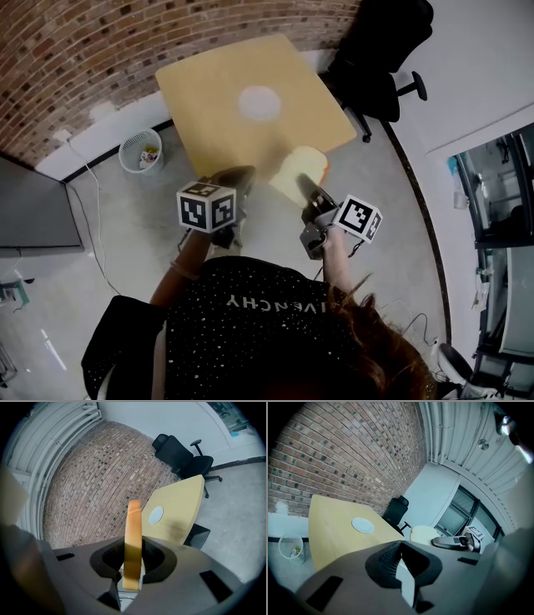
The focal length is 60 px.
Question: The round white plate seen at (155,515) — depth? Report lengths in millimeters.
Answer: 480 millimetres

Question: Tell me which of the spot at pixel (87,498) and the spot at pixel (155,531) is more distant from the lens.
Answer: the spot at pixel (87,498)

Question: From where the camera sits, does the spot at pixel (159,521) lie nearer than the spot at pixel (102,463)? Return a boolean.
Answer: true

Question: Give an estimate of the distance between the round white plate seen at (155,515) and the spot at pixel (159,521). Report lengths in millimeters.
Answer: 81 millimetres

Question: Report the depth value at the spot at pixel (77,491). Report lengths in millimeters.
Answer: 813 millimetres

